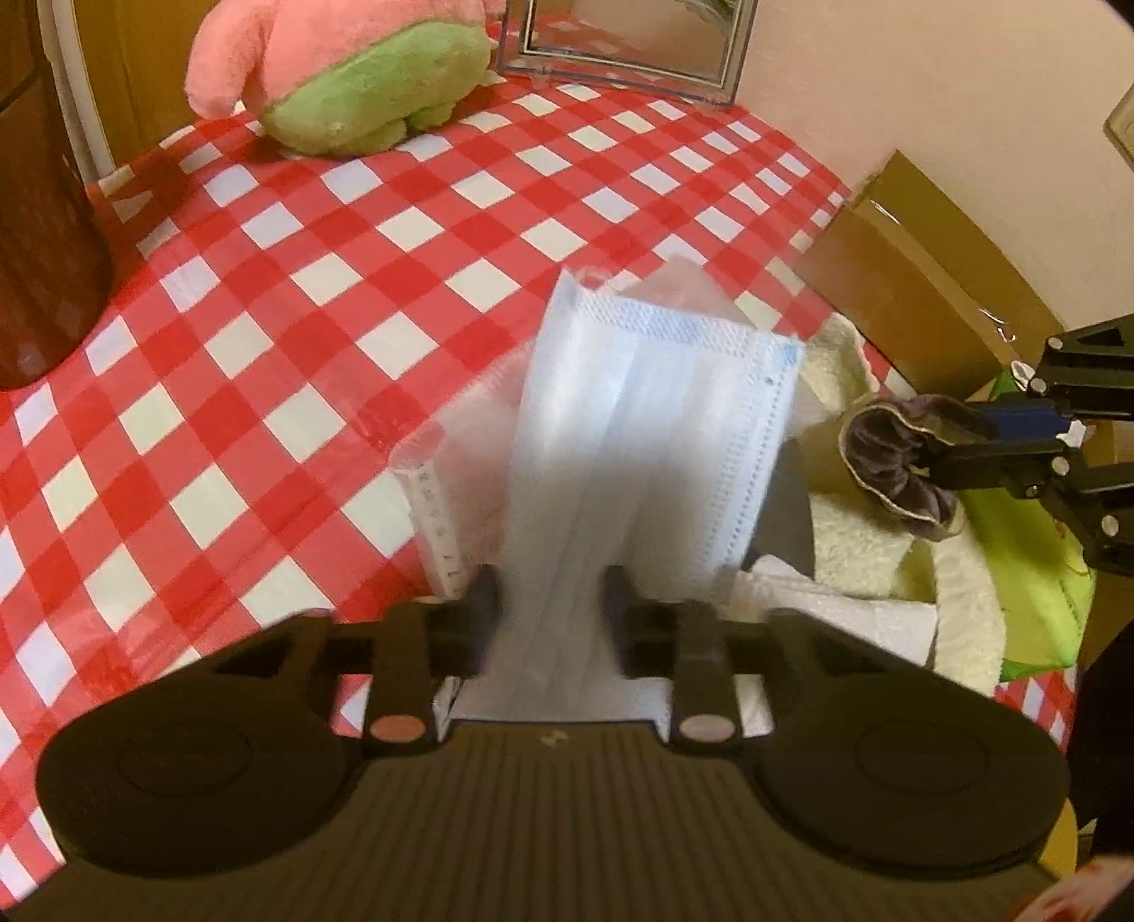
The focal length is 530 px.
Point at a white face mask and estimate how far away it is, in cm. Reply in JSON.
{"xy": [651, 424], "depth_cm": 15.4}
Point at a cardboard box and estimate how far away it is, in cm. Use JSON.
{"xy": [899, 260], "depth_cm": 24.9}
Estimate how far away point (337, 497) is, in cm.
19.4
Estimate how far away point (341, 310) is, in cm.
22.8
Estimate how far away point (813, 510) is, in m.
0.187
